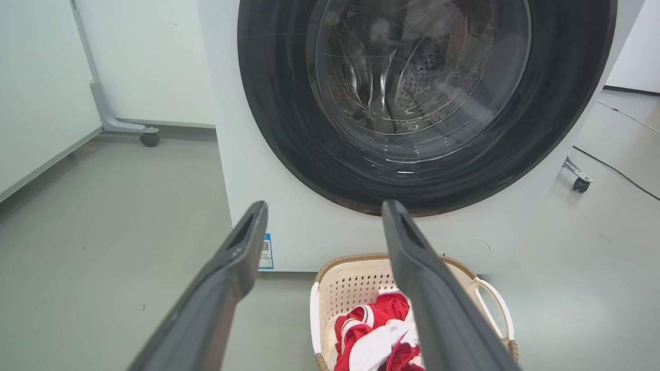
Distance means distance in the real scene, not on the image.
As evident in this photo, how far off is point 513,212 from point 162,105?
126.7 cm

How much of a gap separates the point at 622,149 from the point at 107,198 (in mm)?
2405

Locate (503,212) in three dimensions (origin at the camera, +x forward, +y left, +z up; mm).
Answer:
(544, -328, -51)

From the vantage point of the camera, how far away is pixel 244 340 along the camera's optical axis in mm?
529

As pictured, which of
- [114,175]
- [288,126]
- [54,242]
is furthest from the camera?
[114,175]

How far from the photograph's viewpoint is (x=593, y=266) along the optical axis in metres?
0.784

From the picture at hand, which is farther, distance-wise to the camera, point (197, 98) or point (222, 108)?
point (197, 98)

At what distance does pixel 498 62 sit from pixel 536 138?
129 mm

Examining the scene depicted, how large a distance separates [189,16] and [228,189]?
0.786m

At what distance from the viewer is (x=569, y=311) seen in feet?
2.114

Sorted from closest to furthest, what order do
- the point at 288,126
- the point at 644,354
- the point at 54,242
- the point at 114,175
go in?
1. the point at 288,126
2. the point at 644,354
3. the point at 54,242
4. the point at 114,175

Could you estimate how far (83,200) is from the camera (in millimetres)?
835

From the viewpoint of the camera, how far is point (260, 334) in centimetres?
54.2

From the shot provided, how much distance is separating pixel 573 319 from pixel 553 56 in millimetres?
591

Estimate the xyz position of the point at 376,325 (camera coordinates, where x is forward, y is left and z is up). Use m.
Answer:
(0.490, -0.081, -0.245)

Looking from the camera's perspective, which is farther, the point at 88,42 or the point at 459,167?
the point at 88,42

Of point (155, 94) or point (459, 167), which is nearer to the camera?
point (459, 167)

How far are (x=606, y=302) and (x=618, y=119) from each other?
1.963 meters

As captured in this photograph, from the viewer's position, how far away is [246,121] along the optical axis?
1.509ft

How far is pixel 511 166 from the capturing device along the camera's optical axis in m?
0.464

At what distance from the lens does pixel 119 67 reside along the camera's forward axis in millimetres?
1091

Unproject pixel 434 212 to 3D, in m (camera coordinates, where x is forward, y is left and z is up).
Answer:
(0.503, -0.183, -0.048)

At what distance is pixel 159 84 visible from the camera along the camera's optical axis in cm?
113.0
